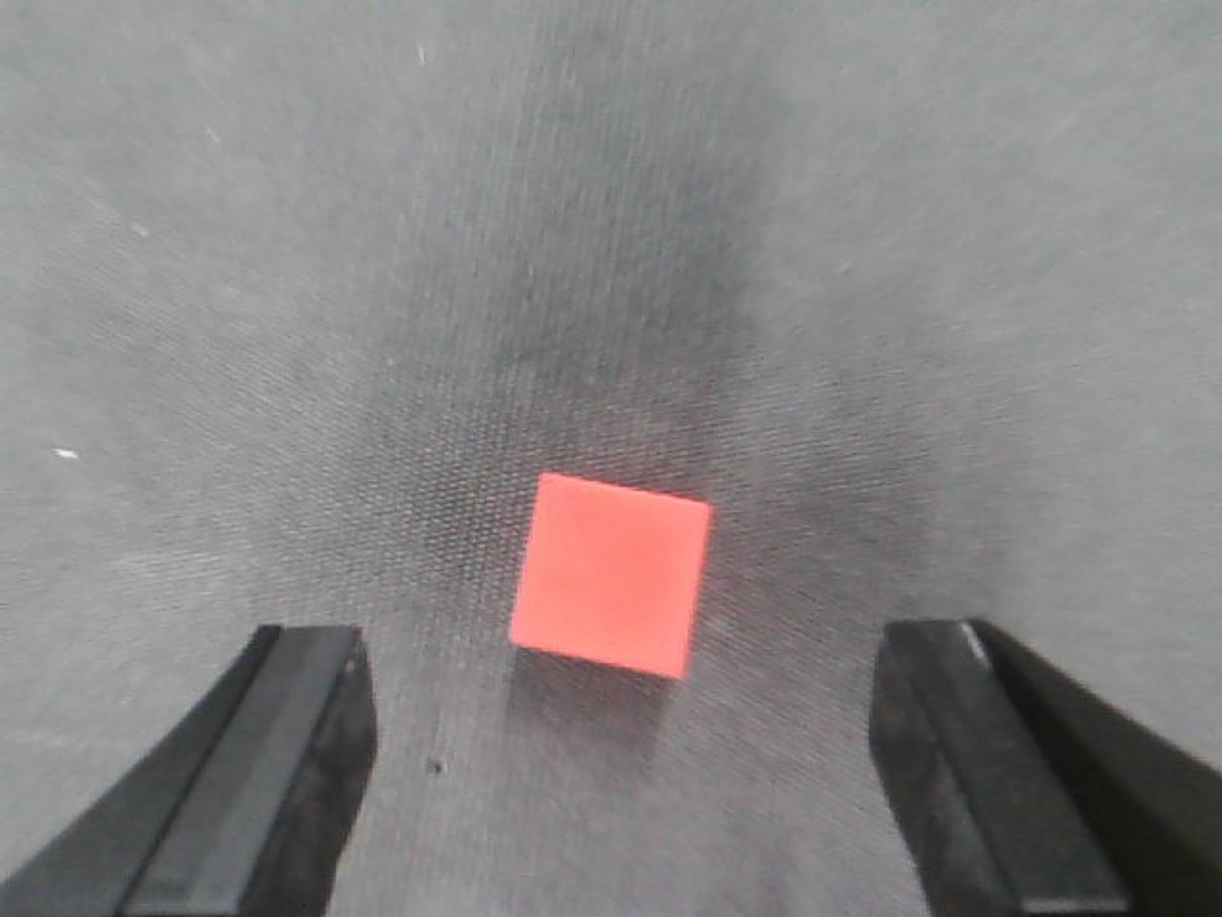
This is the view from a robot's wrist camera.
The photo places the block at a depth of 7.2in.
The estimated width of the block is 1.4in.
